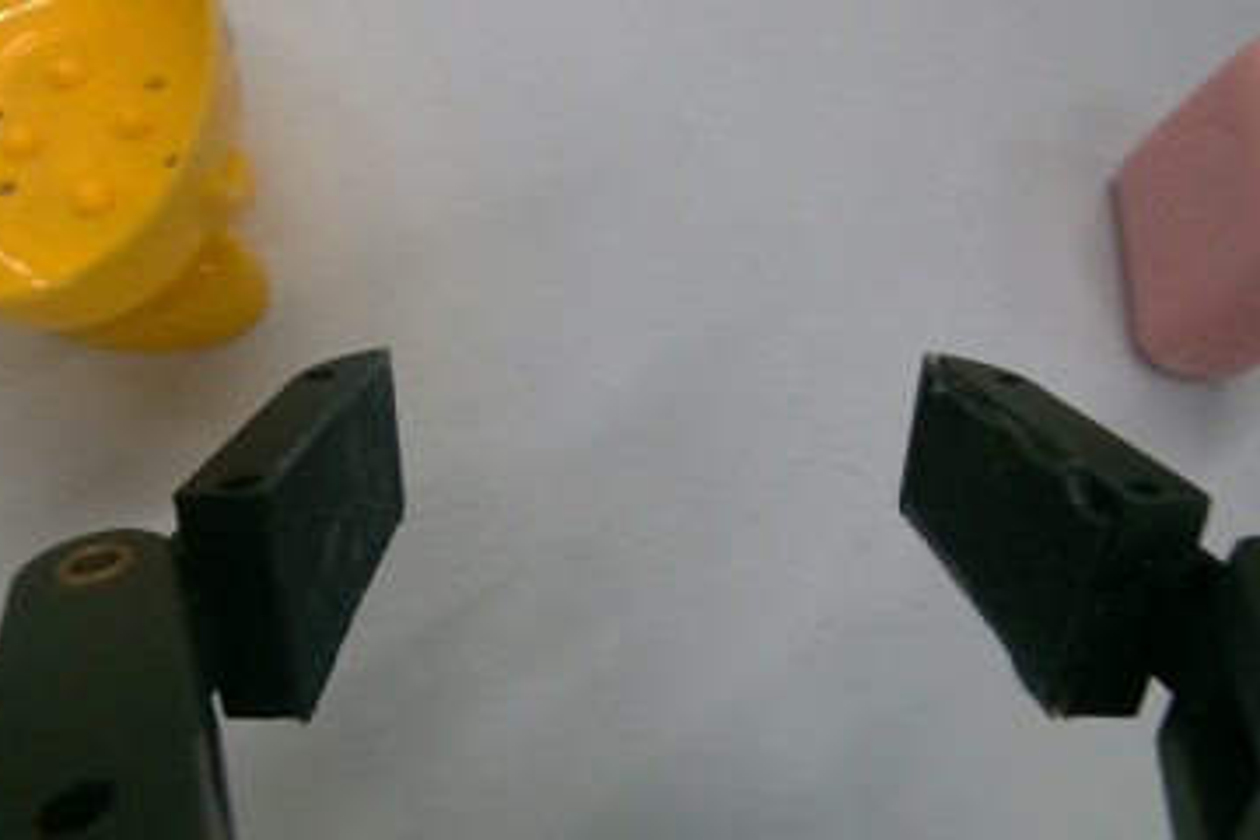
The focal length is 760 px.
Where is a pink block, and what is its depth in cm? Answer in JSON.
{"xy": [1237, 201], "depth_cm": 18.1}
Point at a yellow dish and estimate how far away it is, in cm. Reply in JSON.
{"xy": [47, 159], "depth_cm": 15.6}
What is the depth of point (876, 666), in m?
0.16
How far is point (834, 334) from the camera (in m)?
0.19
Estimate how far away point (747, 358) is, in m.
0.18
